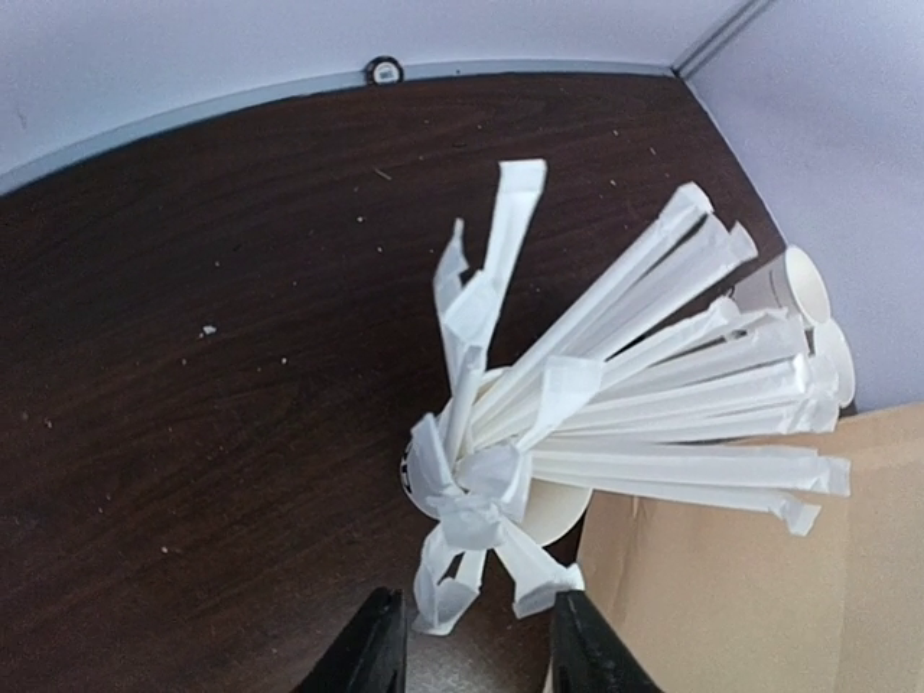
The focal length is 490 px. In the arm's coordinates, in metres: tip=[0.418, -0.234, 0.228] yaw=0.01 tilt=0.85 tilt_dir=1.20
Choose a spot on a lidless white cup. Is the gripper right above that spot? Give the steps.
Lidless white cup: at (790, 282)
Where the gripper would land: (457, 603)
Offset right in the picture ≈ 0.362 m
Offset up in the picture ≈ 0.222 m
Picture right, in the arm's axes = (cos(yaw), sin(yaw)) = (cos(0.01), sin(0.01)) = (1.000, 0.010)
Picture up, in the arm's axes = (-sin(yaw), cos(yaw)) = (-0.010, 1.000)
Move = offset right × picture right + offset up × picture up = 0.362 × (1.000, 0.010) + 0.222 × (-0.010, 1.000) = (0.360, 0.226) m
New position = tip + move = (0.418, -0.234) + (0.360, 0.226) = (0.778, -0.008) m
Distance to move = √(0.360² + 0.226²) = 0.425 m
Lined up (within 0.02 m)? 0.425 ≥ 0.02, so no
